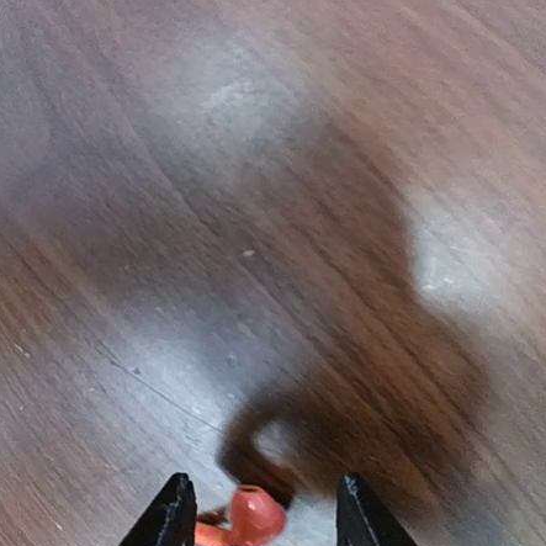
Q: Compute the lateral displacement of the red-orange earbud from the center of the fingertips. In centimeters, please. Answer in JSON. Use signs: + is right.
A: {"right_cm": -0.2}
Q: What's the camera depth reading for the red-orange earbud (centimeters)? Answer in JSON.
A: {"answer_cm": 9.5}
